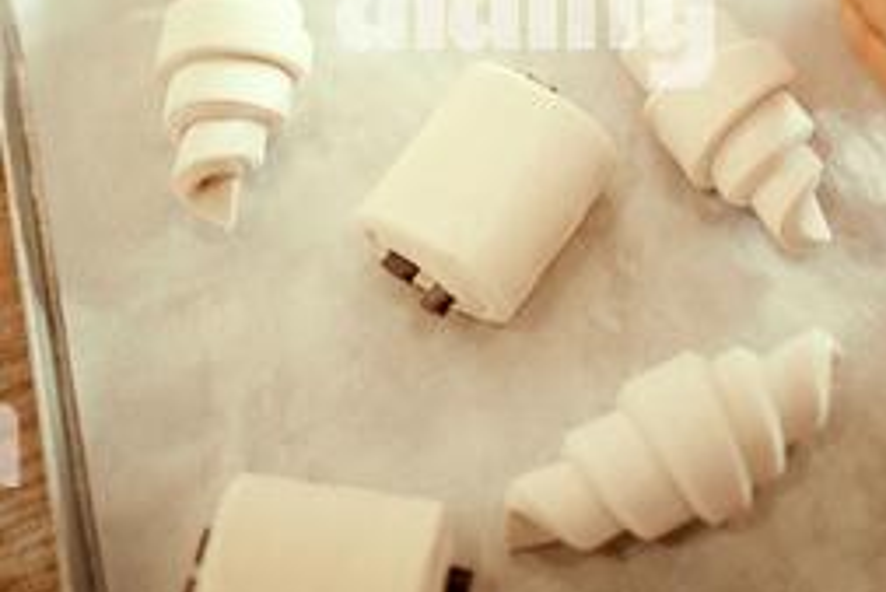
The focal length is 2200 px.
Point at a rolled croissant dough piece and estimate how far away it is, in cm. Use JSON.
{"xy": [677, 446], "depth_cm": 65.8}
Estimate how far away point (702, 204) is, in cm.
74.2
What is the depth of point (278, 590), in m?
0.651
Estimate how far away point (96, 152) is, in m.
0.764
